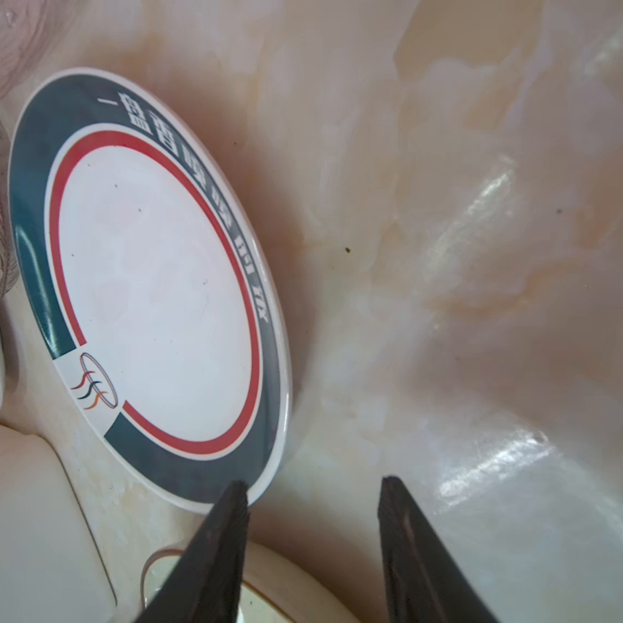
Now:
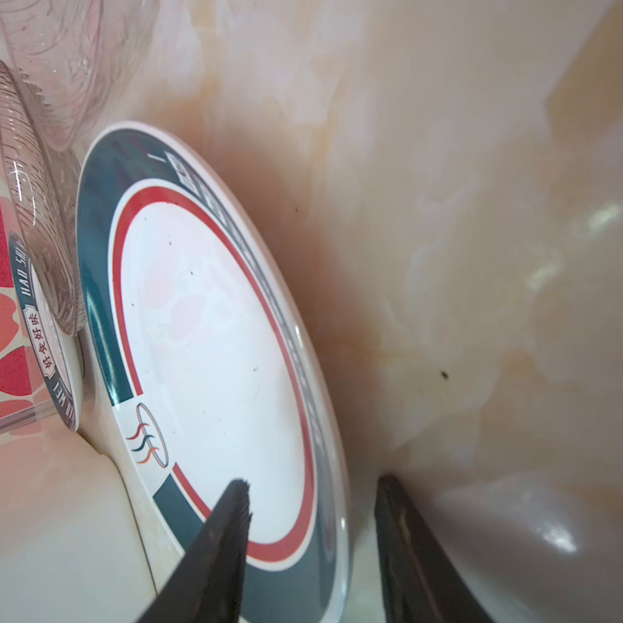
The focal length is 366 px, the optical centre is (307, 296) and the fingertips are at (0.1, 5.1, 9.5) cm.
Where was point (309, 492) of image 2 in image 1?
[256, 370]
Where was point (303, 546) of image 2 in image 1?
[249, 425]
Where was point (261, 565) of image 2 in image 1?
[209, 456]
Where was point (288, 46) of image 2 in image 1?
[224, 11]
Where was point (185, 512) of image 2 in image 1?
[139, 441]
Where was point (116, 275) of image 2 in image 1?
[54, 226]
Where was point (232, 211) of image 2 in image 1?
[189, 137]
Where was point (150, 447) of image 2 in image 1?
[97, 392]
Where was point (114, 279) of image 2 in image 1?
[51, 230]
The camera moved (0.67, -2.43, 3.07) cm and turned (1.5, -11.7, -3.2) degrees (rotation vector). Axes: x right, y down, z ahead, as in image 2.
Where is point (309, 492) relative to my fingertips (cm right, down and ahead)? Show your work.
Match in image 1: (256, 370)
Lens distortion: small
Corrected for the turn = (256, 370) rotated by (-1.5, 11.7, 3.2) degrees = (327, 378)
Shift in y = 378 − 492 = -114 px
Pixels from centre = 378 − 296 = 82 px
Depth = (focal length × move down − pixels from centre × move ahead) ÷ shift = (366 × (-2.43) − 82 × 3.07) ÷ (-114) = (-889.38 − 251.74) ÷ (-114) = -1141.12 ÷ (-114) = 10.0 cm
Right of the camera ≈ 0.1 cm
Down from the camera ≈ 5.0 cm
Offset = (right, down, depth) − fingertips = (0.1, 5.0, 10.0) − (0.1, 5.1, 9.5) = (0.0, -0.1, 0.5) cm
Between the fingers? yes
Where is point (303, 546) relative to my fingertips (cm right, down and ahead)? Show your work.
Match in image 1: (249, 425)
Lens distortion: small
Corrected for the turn = (249, 425) rotated by (-1.5, 11.7, 3.2) degrees = (317, 433)
Shift in y = 433 − 546 = -113 px
Pixels from centre = 433 − 296 = 137 px
Depth = (focal length × move down − pixels from centre × move ahead) ÷ shift = (366 × (-2.43) − 137 × 3.07) ÷ (-113) = (-889.38 − 420.59) ÷ (-113) = -1309.97 ÷ (-113) = 11.6 cm
Right of the camera ≈ -0.1 cm
Down from the camera ≈ 7.4 cm
Offset = (right, down, depth) − fingertips = (-0.1, 7.4, 11.6) − (0.1, 5.1, 9.5) = (-0.2, 2.3, 2.1) cm
Between the fingers? no
